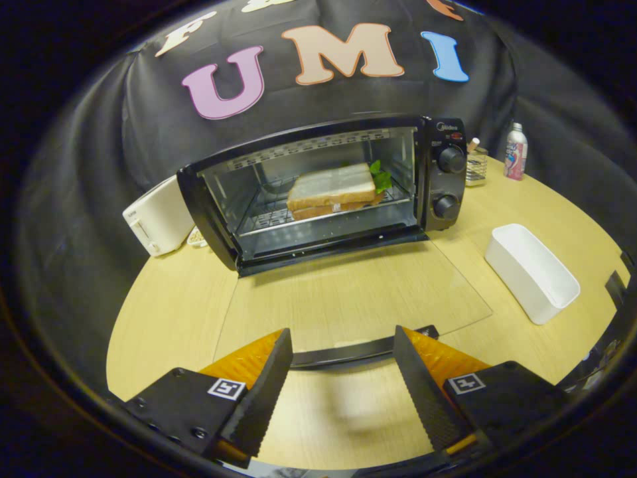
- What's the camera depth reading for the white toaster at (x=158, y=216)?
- 40.2 centimetres.
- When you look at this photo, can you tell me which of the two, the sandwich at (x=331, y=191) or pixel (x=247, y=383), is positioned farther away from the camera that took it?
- The sandwich at (x=331, y=191).
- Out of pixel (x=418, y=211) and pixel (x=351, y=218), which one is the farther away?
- Pixel (x=351, y=218).
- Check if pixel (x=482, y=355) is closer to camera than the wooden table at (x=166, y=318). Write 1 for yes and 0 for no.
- 1
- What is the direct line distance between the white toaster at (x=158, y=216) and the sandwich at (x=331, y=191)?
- 41.7 centimetres.
